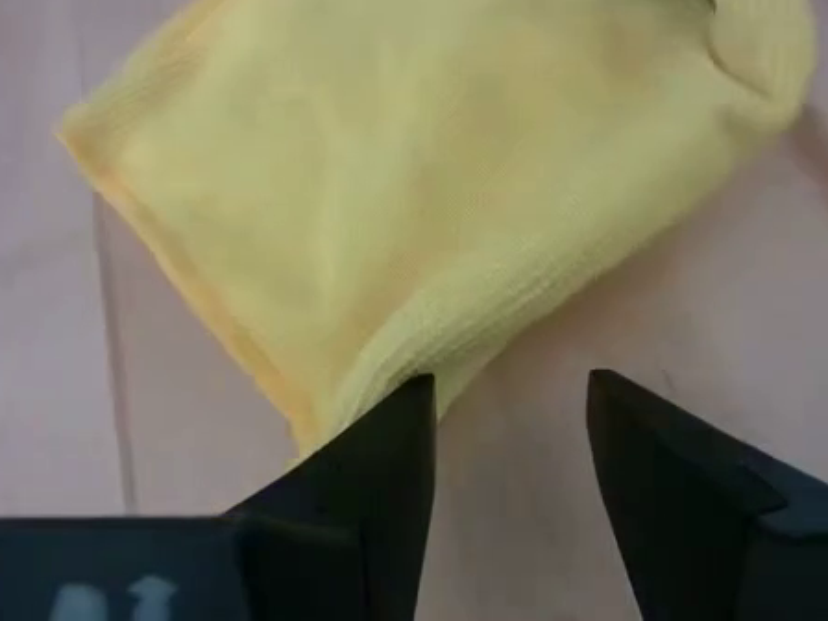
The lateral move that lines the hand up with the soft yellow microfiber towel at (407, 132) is 2.1cm to the left.
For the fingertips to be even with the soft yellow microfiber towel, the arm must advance 4.6cm.
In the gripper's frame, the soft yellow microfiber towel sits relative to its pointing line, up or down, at 4.3cm up.
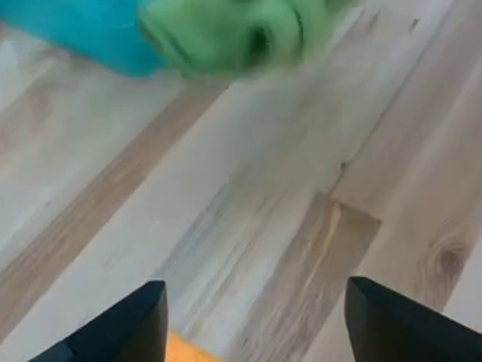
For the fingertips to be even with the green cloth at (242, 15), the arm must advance 11.5cm.
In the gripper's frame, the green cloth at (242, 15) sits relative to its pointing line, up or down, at 6.7cm up.
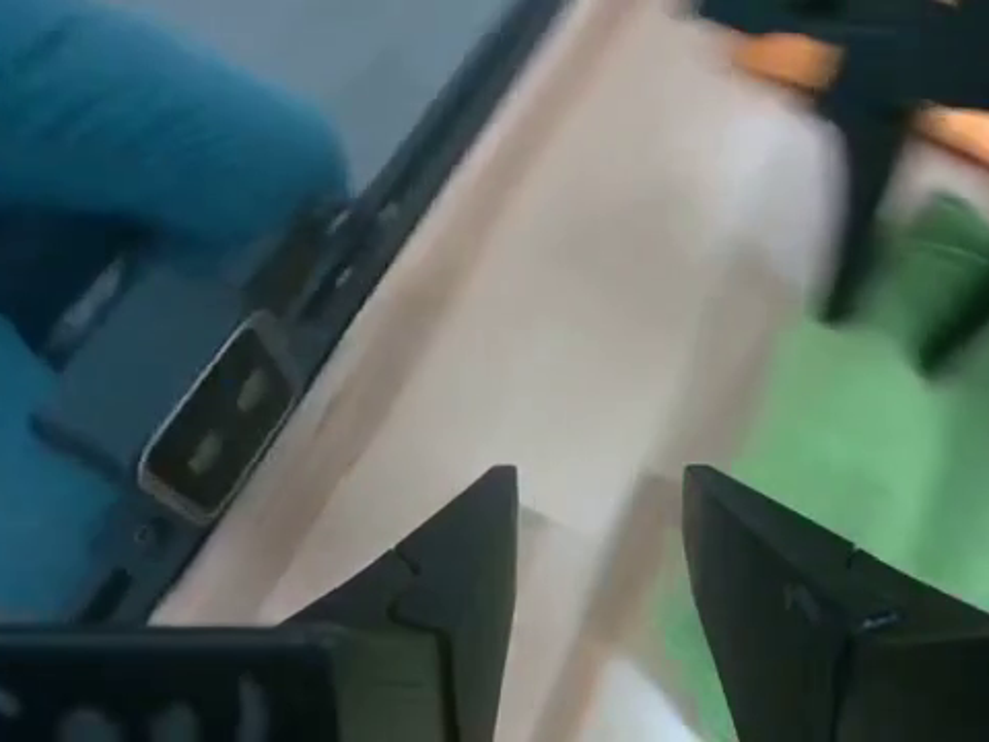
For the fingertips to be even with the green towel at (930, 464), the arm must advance 9.8cm.
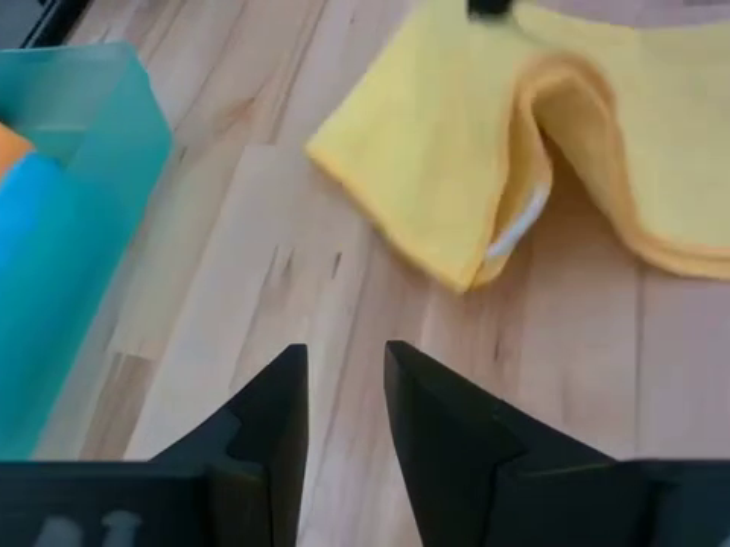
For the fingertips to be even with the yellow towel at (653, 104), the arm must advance 16.7cm.
